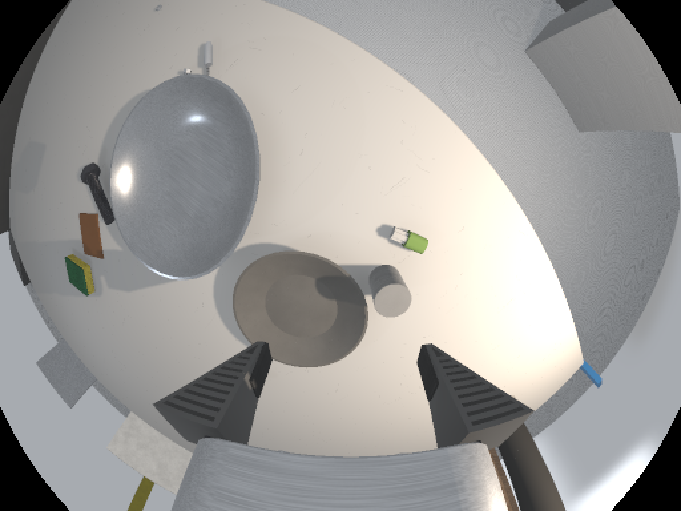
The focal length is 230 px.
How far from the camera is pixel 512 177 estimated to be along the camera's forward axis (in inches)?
32.66

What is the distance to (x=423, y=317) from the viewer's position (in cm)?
25.6

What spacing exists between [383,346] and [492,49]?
52.96 inches

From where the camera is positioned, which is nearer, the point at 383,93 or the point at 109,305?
the point at 383,93

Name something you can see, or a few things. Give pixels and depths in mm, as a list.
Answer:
- bowl (185, 176): 203 mm
- sponge (83, 274): 228 mm
- plug (410, 240): 212 mm
- cylinder (389, 292): 193 mm
- bolt (97, 190): 188 mm
- plate (301, 308): 249 mm

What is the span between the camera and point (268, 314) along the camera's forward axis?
253 millimetres

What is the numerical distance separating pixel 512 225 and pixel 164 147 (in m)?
0.41

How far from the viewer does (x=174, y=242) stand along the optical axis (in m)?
0.21

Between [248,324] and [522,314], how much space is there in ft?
1.22

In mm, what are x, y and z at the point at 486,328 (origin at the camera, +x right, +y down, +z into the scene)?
(199, 99, 263)

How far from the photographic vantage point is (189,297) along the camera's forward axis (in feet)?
0.83

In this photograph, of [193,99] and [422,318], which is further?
[422,318]

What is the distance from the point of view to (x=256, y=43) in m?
0.16

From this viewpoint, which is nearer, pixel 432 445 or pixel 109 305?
pixel 109 305

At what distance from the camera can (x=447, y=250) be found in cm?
23.0

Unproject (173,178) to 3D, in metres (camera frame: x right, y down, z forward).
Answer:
(-0.188, -0.086, 0.203)

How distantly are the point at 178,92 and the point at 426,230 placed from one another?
0.944ft

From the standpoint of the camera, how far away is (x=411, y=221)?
22.1 cm
